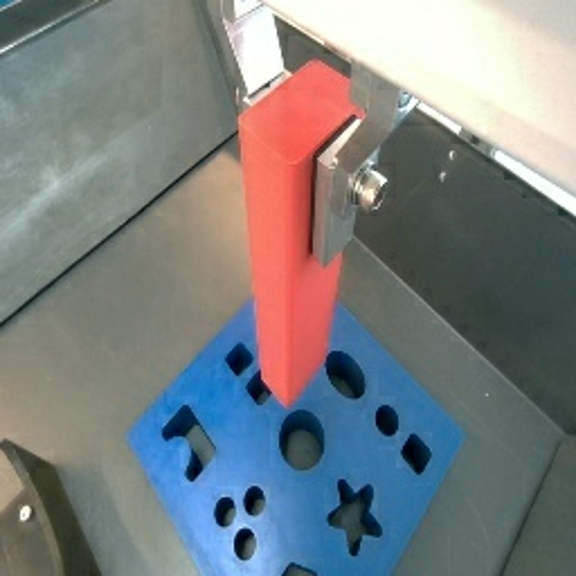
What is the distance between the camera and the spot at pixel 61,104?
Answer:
0.441 m from the camera.
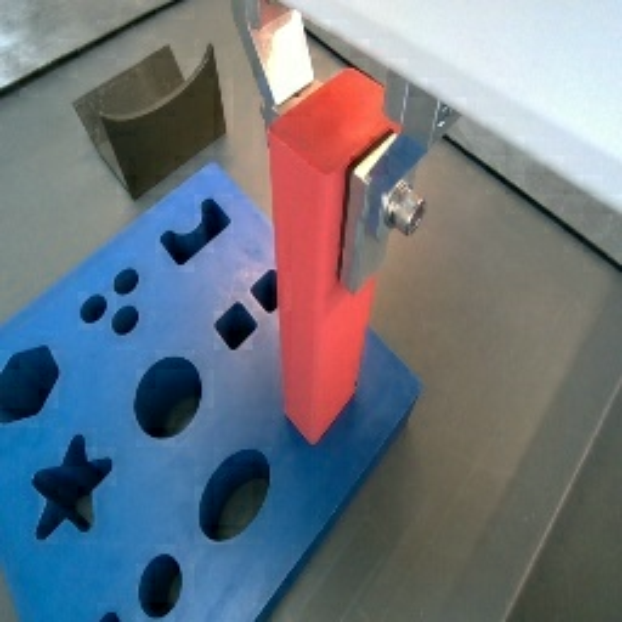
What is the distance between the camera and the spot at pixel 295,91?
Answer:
0.131 m from the camera.
